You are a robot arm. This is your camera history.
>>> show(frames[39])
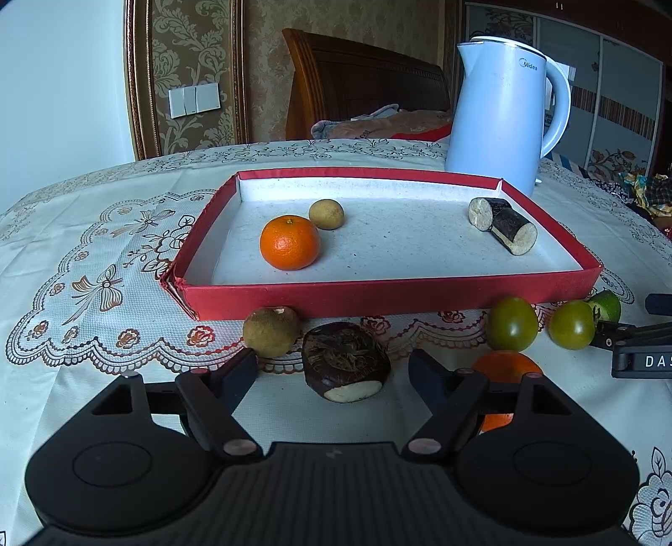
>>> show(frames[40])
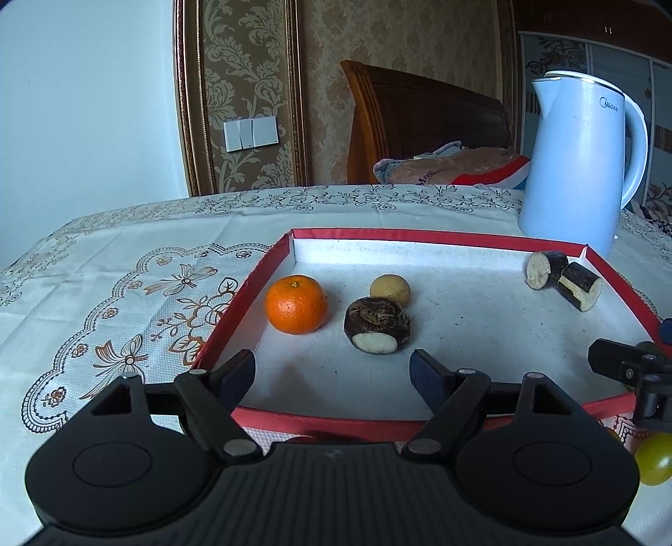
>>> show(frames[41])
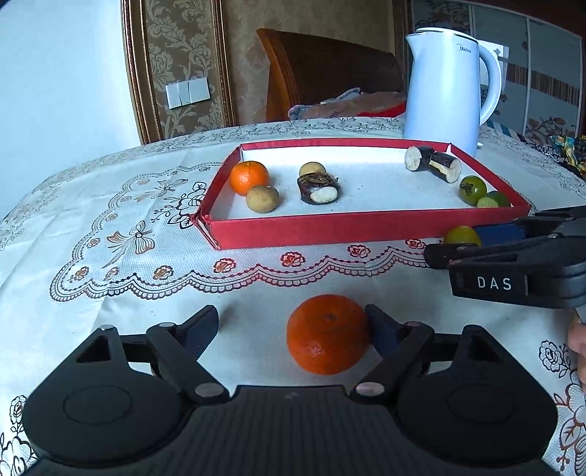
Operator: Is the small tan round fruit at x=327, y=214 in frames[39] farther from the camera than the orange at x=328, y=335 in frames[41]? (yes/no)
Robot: yes
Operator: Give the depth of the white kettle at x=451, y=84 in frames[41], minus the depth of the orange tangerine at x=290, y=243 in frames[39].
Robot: 130 mm
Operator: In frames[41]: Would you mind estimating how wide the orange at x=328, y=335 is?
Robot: around 40 mm
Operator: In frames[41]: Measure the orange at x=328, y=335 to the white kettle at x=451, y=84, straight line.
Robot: around 453 mm
